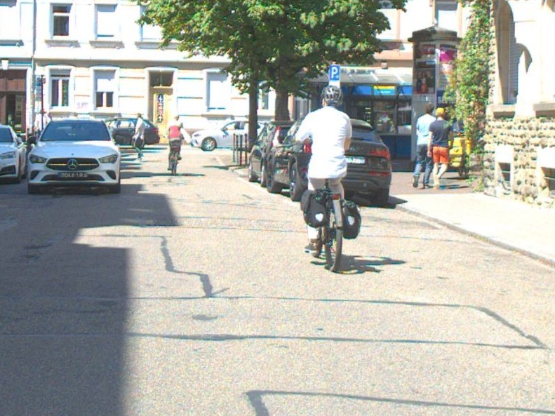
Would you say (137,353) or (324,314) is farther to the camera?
(324,314)

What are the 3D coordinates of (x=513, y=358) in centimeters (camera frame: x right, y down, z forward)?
(152, 92, 759)

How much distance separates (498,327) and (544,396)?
7.27 ft

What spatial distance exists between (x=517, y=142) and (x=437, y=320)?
46.3 feet

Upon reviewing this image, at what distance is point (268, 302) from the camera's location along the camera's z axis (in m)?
9.40

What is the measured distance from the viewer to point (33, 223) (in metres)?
15.7

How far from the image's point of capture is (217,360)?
7.15 meters

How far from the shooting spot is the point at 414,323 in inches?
345

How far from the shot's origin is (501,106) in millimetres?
23111

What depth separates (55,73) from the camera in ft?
195

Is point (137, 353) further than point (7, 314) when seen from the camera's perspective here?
No

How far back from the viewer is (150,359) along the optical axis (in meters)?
7.03

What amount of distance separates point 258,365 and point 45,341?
5.14 ft

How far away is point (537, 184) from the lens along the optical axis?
21.4 metres

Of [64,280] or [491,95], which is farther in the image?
[491,95]

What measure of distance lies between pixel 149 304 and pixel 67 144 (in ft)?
43.0

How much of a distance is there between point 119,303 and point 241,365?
2.50 m

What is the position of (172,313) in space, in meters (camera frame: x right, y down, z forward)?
(-0.81, 0.77, 8.77)

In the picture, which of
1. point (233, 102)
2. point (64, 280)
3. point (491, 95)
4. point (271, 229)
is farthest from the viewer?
point (233, 102)

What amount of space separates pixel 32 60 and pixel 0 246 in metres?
47.7

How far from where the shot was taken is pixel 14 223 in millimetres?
16021

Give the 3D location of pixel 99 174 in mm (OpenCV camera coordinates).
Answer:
(-3426, -612, 21694)

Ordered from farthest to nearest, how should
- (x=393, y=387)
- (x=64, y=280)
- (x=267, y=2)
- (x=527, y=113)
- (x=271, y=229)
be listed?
(x=267, y=2) > (x=527, y=113) > (x=271, y=229) > (x=64, y=280) > (x=393, y=387)
